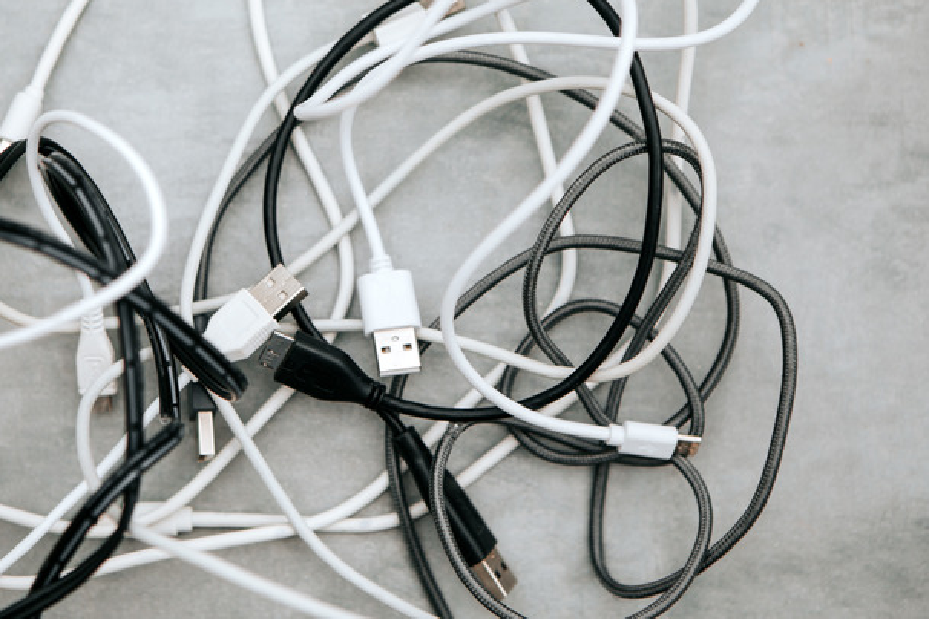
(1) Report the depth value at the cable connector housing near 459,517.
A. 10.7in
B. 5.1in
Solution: A. 10.7in
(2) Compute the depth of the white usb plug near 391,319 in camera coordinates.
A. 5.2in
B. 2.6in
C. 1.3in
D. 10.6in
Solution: D. 10.6in
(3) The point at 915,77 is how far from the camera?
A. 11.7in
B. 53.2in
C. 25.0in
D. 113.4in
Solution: A. 11.7in
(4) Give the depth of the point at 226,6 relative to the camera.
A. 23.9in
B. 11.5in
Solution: B. 11.5in
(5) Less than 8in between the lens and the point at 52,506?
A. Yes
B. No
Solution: B. No
